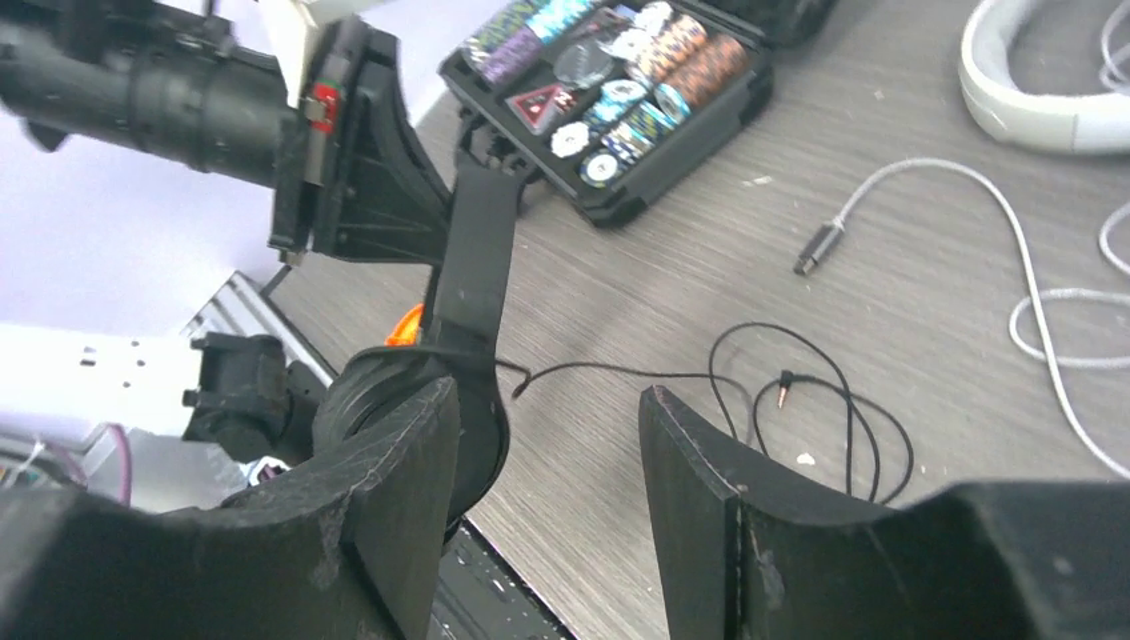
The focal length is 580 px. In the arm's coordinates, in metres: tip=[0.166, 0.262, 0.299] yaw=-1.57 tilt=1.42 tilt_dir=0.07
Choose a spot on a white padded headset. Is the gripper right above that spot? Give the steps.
White padded headset: at (1049, 123)
Going straight down, the gripper lands at: (725, 557)
Error right in the picture ≈ 0.252 m
Error up in the picture ≈ 0.244 m
Picture right, in the arm's axes = (cos(yaw), sin(yaw)) = (cos(-1.57), sin(-1.57)) = (0.001, -1.000)
Picture up, in the arm's axes = (-sin(yaw), cos(yaw)) = (1.000, 0.001)
Move = error right × picture right + error up × picture up = 0.252 × (0.001, -1.000) + 0.244 × (1.000, 0.001) = (0.244, -0.252) m
Goal = tip + move = (0.166, 0.262) + (0.244, -0.252) = (0.410, 0.010) m
Distance to move = √(0.244² + (-0.252)²) = 0.351 m
Lined up (within 0.02 m)? 0.351 ≥ 0.02, so no
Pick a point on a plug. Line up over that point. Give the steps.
Plug: at (825, 239)
Going straight down, the gripper lands at: (725, 557)
Error right in the picture ≈ 0.109 m
Error up in the picture ≈ 0.218 m
Picture right, in the arm's axes = (cos(yaw), sin(yaw)) = (cos(-1.57), sin(-1.57)) = (0.001, -1.000)
Picture up, in the arm's axes = (-sin(yaw), cos(yaw)) = (1.000, 0.001)
Move = error right × picture right + error up × picture up = 0.109 × (0.001, -1.000) + 0.218 × (1.000, 0.001) = (0.218, -0.109) m
Goal = tip + move = (0.166, 0.262) + (0.218, -0.109) = (0.384, 0.153) m
Distance to move = √(0.218² + (-0.109)²) = 0.244 m
Lined up already (within 0.02 m)? 0.244 ≥ 0.02, so no
